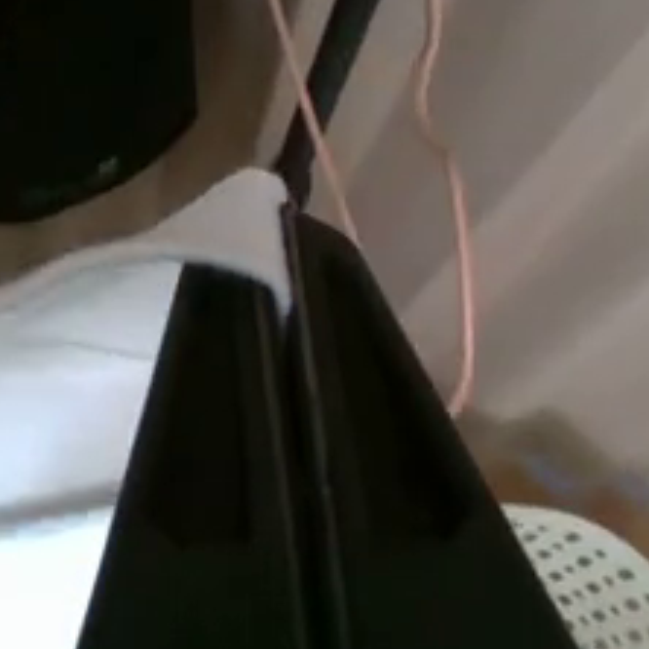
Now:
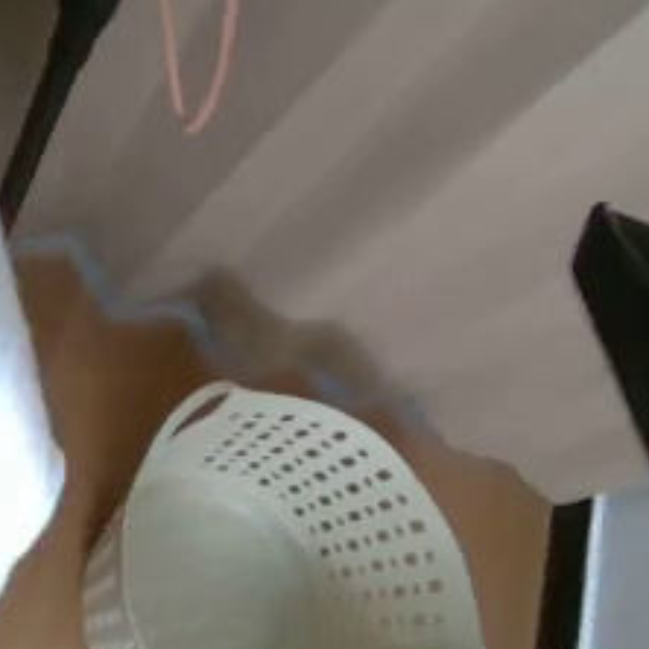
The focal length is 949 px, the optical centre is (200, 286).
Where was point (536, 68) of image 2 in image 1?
out of view
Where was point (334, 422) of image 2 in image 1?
[563, 524]
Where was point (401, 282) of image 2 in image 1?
[613, 367]
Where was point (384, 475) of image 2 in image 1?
[625, 574]
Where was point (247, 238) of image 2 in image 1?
[442, 341]
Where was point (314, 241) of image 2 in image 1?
[513, 338]
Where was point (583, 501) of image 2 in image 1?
out of view
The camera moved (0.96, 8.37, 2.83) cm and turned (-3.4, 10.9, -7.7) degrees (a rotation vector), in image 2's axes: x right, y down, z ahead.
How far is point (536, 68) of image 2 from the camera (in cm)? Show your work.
Match in image 1: out of view, so can't triangulate
Depth: about 82.7 cm
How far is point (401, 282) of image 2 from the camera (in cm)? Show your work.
Match in image 1: (613, 367)
Lens distortion: small
With the camera's turn undone = (613, 367) rotated by (3.4, -10.9, 7.7) degrees = (402, 347)
Parallax in y = 347 - 282 = 65 px
Pixels from centre = 347 - 286 = 61 px
Depth = (focal length * move down - pixels from centre * move ahead) / parallax = (949 * 8.37 - 61 * 2.83) / 65 = (7943.13 - 172.63) / 65 = 7770.5 / 65 = 119.5 cm
